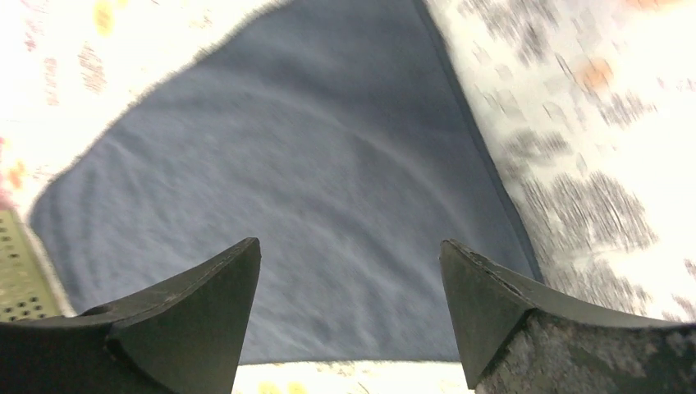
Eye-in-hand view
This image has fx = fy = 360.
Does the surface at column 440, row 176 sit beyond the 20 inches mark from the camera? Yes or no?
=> No
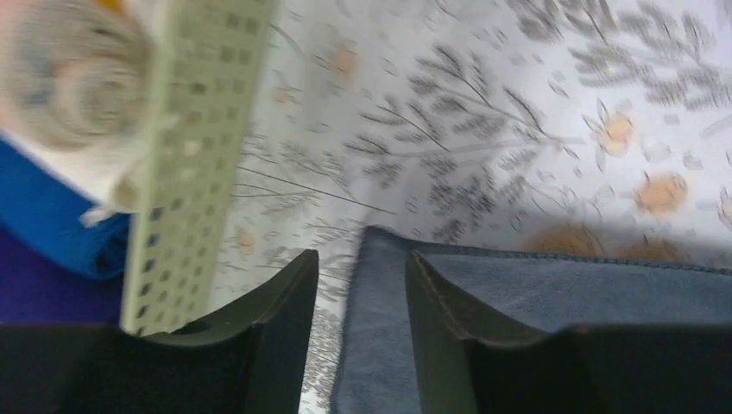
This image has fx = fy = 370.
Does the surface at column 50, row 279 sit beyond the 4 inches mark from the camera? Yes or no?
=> Yes
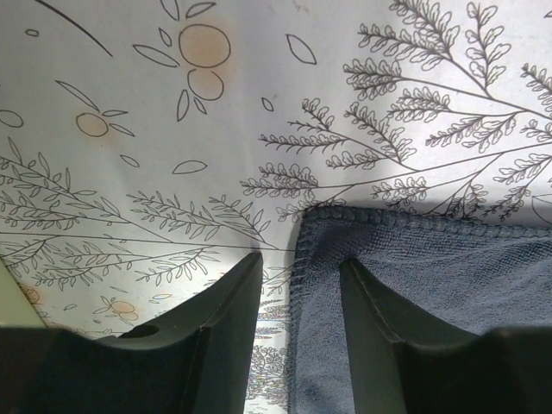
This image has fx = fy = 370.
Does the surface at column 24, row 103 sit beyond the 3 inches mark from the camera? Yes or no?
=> Yes
